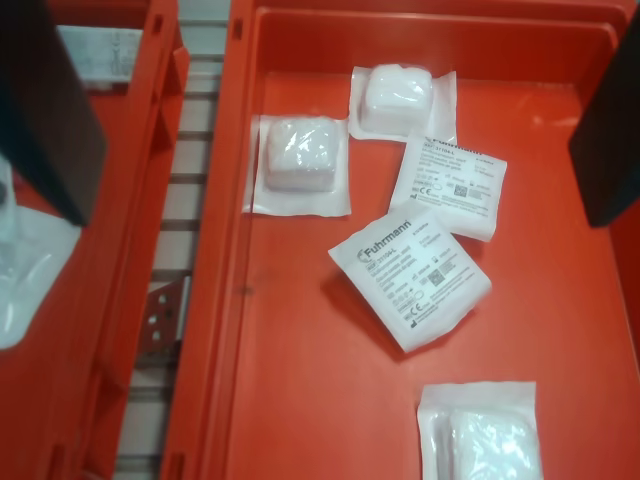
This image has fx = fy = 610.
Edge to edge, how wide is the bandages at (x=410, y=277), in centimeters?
It measures about 7.0 centimeters.

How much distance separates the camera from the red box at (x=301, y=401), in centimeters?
37.6 centimeters from the camera.

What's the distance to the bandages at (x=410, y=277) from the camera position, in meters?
Its depth is about 0.384 meters.

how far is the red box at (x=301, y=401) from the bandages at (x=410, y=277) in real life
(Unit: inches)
Around 4.0 inches.

